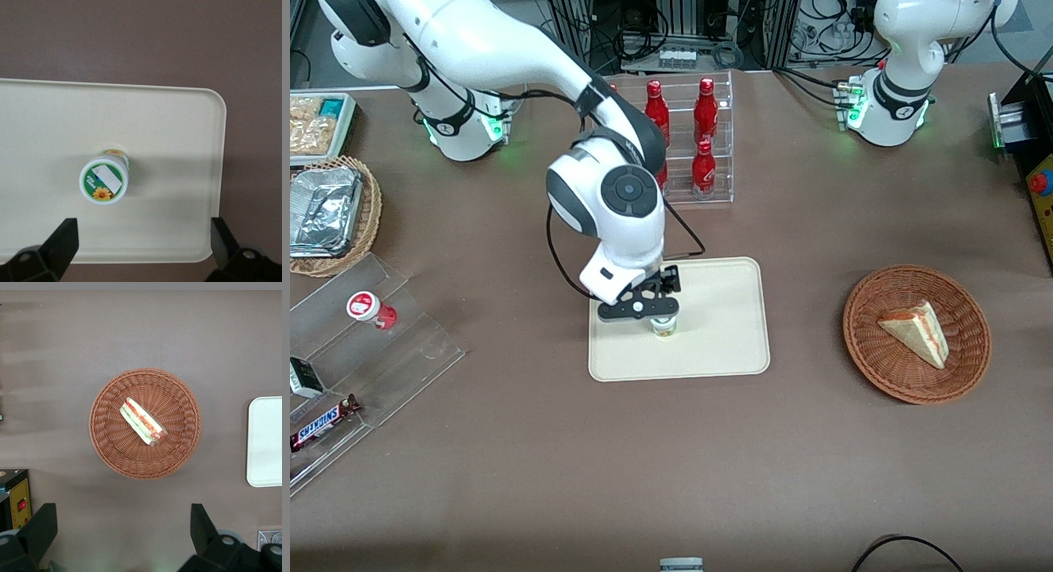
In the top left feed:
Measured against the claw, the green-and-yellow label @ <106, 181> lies left.
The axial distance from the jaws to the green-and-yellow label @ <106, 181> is 9.7 cm.
